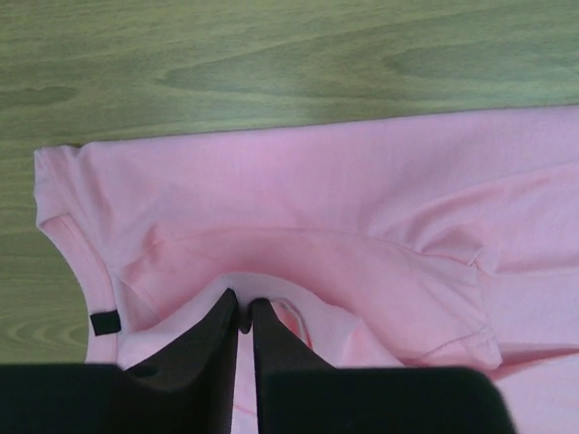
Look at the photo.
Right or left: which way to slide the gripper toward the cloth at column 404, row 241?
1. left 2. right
2. right
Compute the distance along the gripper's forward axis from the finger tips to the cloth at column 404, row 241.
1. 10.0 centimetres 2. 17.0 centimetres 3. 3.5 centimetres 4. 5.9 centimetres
4. 5.9 centimetres
